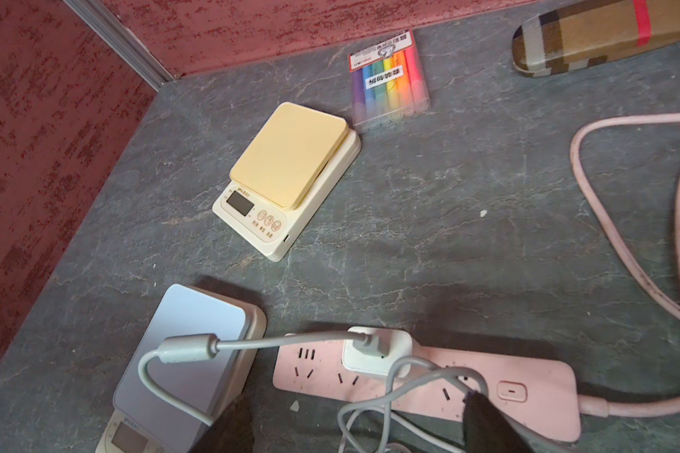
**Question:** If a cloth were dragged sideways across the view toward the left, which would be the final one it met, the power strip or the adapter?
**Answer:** the adapter

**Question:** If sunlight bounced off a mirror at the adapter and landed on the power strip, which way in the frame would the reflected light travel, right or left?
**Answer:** right

